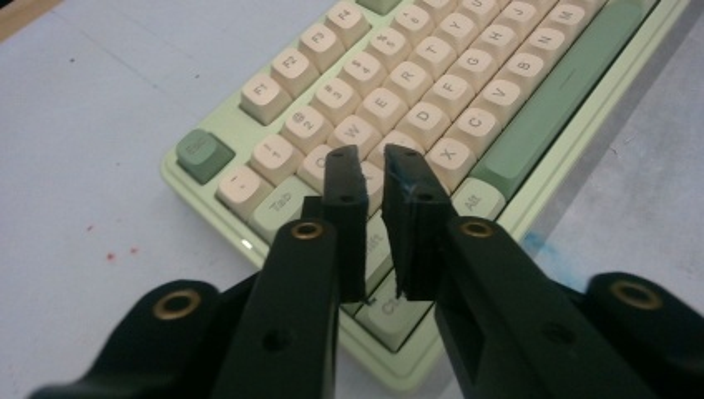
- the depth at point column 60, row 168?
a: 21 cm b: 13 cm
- a
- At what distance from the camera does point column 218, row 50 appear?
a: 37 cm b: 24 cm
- b
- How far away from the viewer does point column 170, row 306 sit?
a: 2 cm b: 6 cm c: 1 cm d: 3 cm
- b
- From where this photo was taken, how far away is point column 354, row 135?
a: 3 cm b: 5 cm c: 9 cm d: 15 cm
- d
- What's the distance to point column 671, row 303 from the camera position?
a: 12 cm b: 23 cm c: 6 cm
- c
